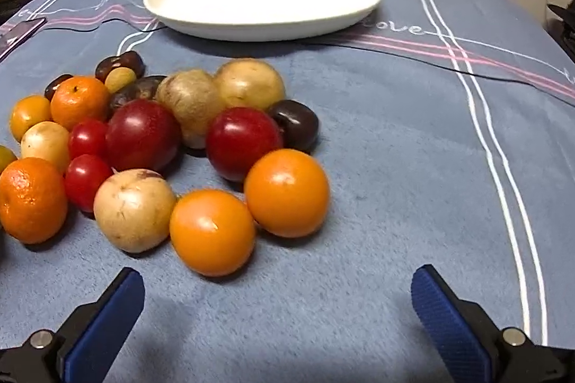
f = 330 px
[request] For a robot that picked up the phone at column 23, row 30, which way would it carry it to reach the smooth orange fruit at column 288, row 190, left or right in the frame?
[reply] Right
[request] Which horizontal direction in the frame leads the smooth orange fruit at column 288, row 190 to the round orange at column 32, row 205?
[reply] Left
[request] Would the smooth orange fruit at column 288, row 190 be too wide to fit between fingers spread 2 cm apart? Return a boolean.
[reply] True
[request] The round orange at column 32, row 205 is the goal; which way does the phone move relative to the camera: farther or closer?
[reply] Closer
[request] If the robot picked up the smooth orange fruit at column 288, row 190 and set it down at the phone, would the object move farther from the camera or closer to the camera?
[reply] Farther
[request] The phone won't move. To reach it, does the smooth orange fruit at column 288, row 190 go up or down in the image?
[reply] Up
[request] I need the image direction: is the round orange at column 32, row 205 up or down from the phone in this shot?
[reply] Down
